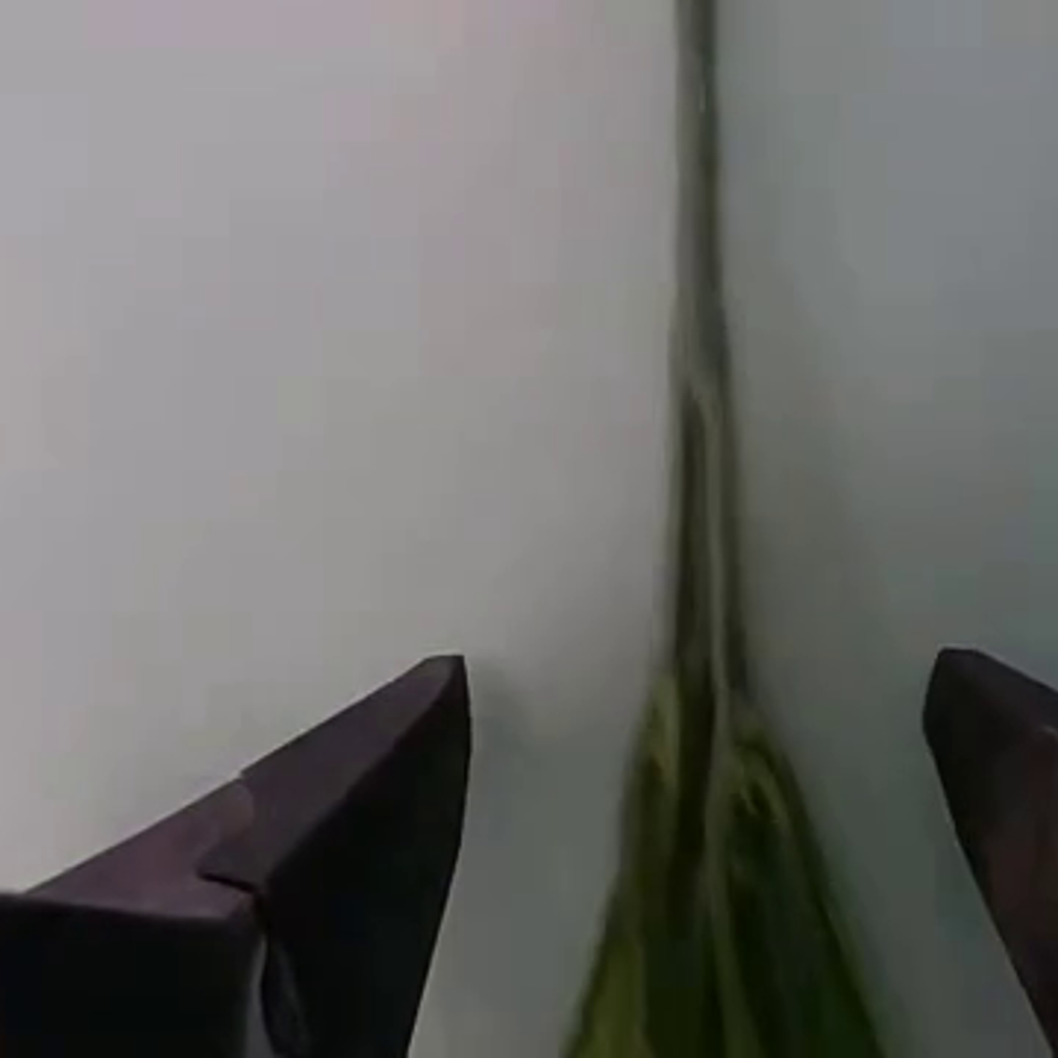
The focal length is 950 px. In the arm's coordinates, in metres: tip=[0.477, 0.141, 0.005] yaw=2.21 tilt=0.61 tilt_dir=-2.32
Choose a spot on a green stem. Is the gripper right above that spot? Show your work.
Green stem: pixel (695, 592)
Going straight down, the gripper lands at: (703, 704)
Gap right in the image ~ -0.001 m
Gap up in the image ~ 0.013 m
Image right, in the arm's axes = (cos(yaw), sin(yaw)) = (cos(2.21), sin(2.21)) = (-0.597, 0.803)
Image up, in the arm's axes = (-sin(yaw), cos(yaw)) = (-0.803, -0.597)
Move = gap right * image right + gap up * image up = -0.001 * (-0.597, 0.803) + 0.013 * (-0.803, -0.597) = (-0.010, -0.009) m
Target = tip + move = (0.477, 0.141) + (-0.010, -0.009) = (0.467, 0.132) m
Length of the move = sqrt((-0.010)**2 + (-0.009)**2) = 0.013 m
Lined up (within 0.02 m)? 0.013 < 0.02, so yes
